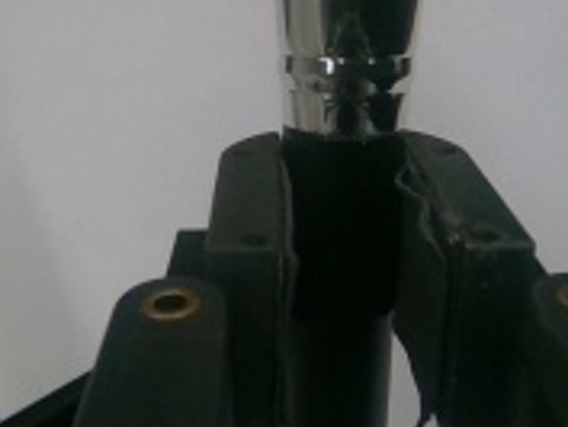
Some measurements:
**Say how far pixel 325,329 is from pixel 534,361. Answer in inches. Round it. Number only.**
1

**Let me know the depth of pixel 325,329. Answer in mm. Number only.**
86

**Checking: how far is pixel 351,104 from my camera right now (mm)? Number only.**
76

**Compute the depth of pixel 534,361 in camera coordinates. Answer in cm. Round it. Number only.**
7

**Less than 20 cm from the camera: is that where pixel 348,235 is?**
yes

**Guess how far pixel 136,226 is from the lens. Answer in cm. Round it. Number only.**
23

